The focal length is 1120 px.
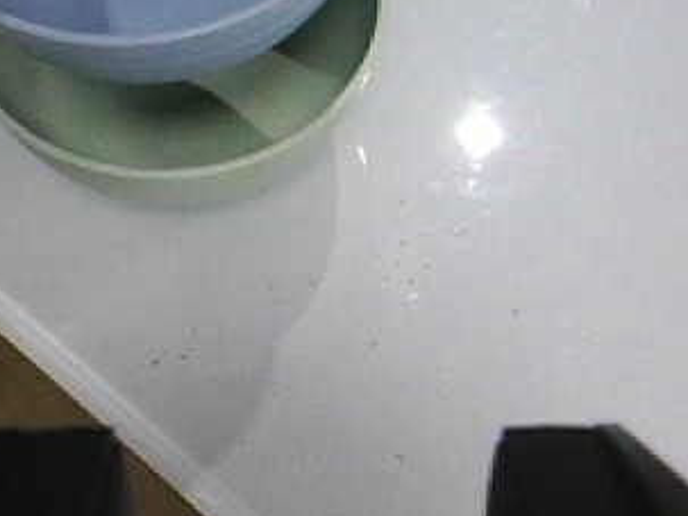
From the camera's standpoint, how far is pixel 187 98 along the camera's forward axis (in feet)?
1.26

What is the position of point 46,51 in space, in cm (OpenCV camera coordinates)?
(-7.7, -5.3, 28.4)

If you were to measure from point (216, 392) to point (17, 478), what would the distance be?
0.25 meters

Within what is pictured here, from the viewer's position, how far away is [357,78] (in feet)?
1.07

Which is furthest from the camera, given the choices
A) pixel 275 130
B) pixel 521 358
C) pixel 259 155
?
pixel 275 130

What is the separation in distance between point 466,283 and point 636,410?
65 mm

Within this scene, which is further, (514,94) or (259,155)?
(514,94)

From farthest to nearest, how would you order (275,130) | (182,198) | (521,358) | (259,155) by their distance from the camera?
(275,130), (521,358), (182,198), (259,155)

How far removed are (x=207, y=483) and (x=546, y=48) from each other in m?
0.20

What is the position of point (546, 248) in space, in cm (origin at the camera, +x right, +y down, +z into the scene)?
(6.7, -0.3, 37.7)

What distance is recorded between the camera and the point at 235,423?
13.54 inches

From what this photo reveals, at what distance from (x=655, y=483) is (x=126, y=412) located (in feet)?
0.86

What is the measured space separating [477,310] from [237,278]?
0.08 metres

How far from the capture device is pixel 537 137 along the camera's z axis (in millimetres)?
396

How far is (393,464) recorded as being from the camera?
34.2 centimetres

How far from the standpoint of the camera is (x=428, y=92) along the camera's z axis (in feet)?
1.32

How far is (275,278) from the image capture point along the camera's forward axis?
36.6 cm

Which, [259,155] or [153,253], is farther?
[153,253]

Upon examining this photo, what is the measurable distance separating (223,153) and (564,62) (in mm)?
131

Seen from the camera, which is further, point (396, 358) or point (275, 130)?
point (275, 130)

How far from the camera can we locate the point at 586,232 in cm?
38.1

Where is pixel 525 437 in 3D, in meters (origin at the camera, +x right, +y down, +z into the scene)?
(0.017, 0.017, 0.108)

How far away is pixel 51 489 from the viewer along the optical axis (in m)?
0.10
